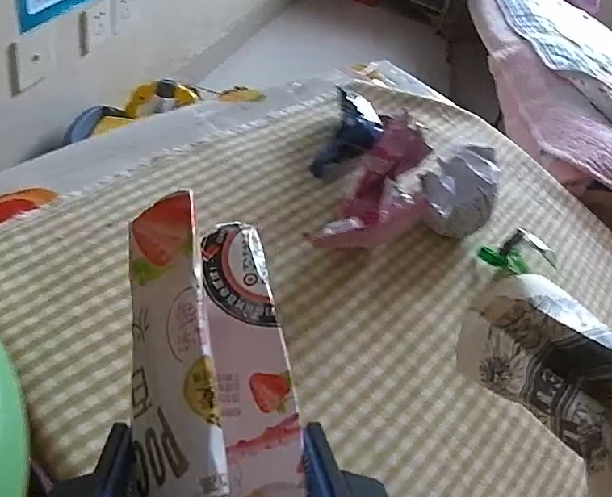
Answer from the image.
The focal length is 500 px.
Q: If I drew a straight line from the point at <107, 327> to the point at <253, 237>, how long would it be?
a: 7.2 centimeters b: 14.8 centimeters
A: b
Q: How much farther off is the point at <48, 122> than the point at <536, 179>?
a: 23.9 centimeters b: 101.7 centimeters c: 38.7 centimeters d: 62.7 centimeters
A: a
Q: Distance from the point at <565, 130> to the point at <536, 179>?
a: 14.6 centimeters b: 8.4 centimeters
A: a
